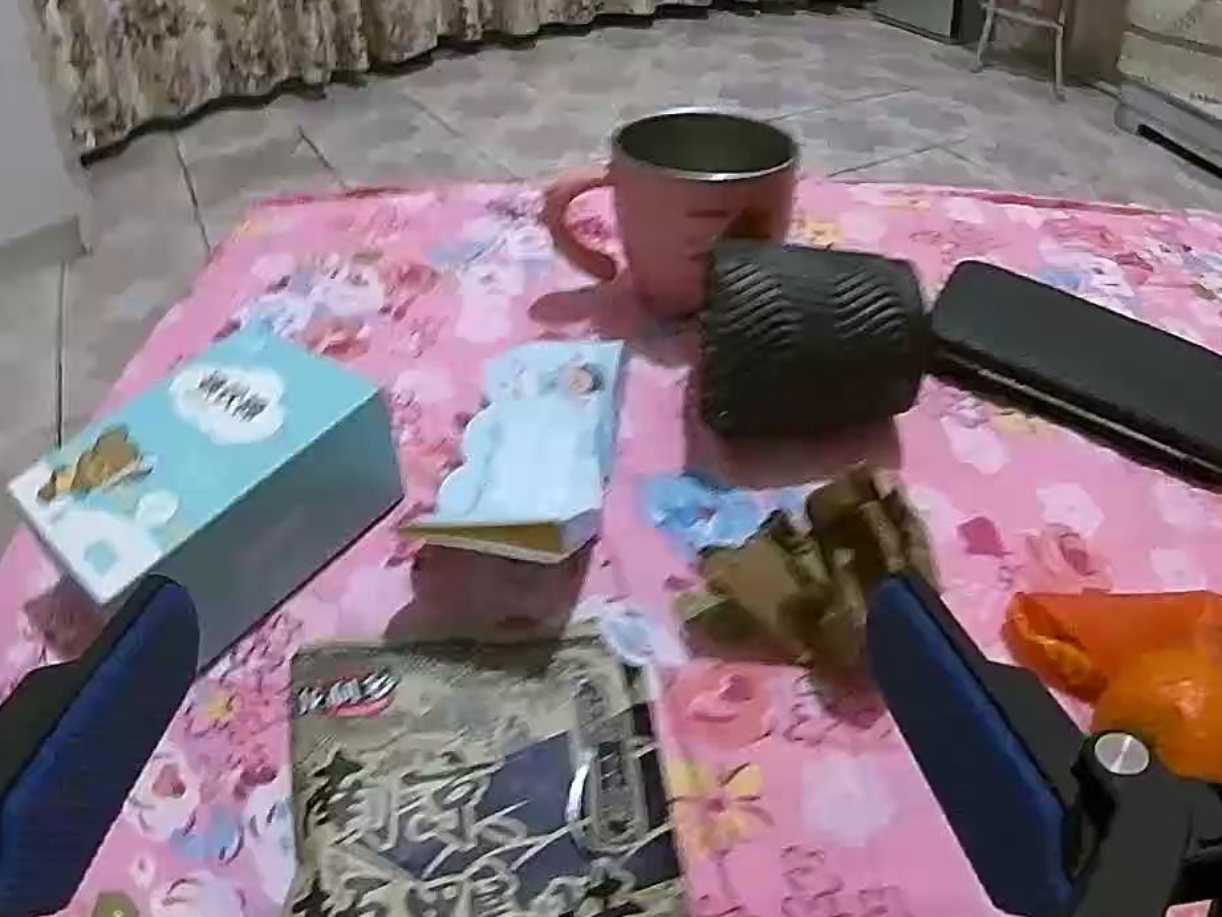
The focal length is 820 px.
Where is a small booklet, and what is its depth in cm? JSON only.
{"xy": [528, 453], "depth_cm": 28.0}
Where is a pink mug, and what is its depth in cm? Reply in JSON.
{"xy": [701, 214], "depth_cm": 30.2}
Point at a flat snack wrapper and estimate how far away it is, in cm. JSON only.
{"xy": [482, 851], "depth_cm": 15.9}
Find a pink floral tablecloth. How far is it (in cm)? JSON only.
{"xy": [860, 904], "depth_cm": 14.7}
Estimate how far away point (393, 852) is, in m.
0.157
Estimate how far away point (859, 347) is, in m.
0.248
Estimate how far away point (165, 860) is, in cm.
16.3
